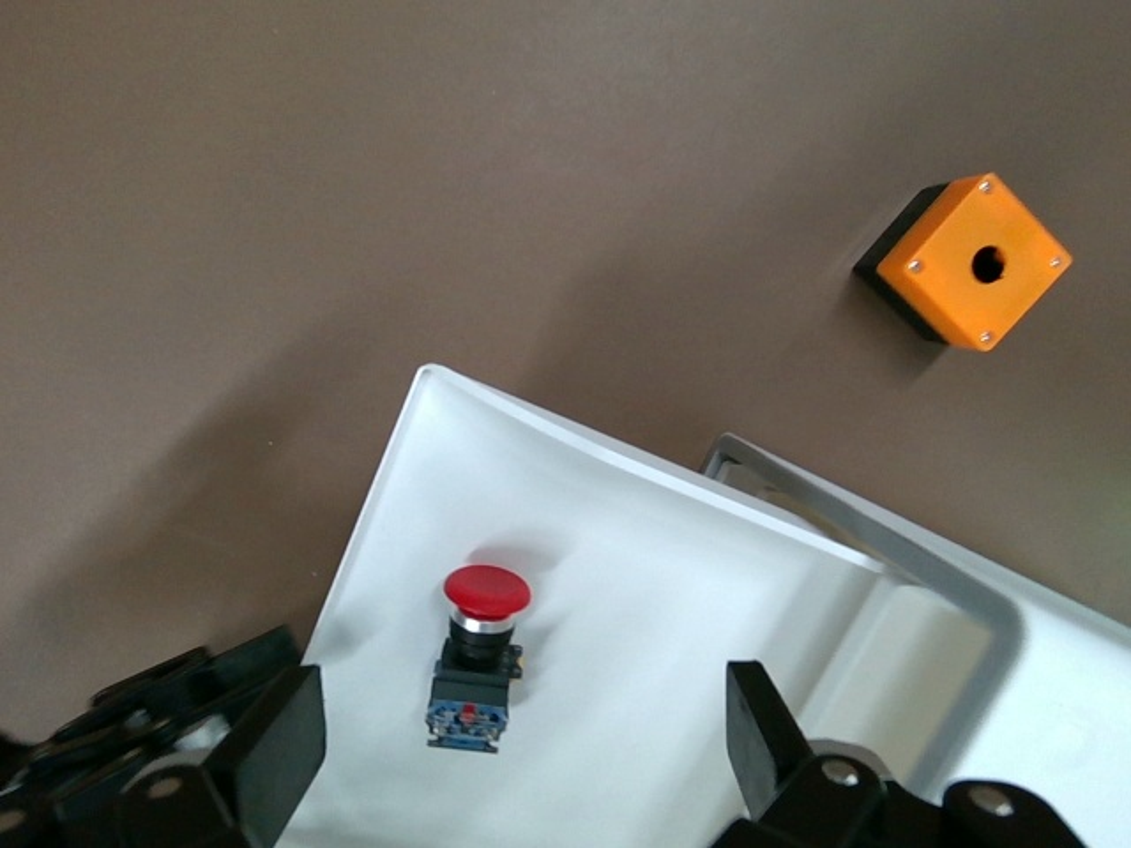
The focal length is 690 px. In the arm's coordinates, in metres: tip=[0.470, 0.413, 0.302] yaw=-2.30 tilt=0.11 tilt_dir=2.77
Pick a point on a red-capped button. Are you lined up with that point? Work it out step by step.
Red-capped button: at (488, 592)
Going straight down, the gripper lands at: (529, 492)
Gap right in the picture ≈ -0.018 m
Gap up in the picture ≈ -0.037 m
Picture right, in the arm's axes = (cos(yaw), sin(yaw)) = (cos(-2.30), sin(-2.30)) = (-0.666, -0.746)
Picture up, in the arm's axes = (-sin(yaw), cos(yaw)) = (0.746, -0.666)
Move = gap right × picture right + gap up × picture up = -0.018 × (-0.666, -0.746) + (-0.037) × (0.746, -0.666) = (-0.016, 0.038) m
Target = tip + move = (0.470, 0.413) + (-0.016, 0.038) = (0.454, 0.451) m
Length of the move = √((-0.016)² + 0.038²) = 0.041 m
Lined up (within 0.02 m)? 0.041 ≥ 0.02, so no
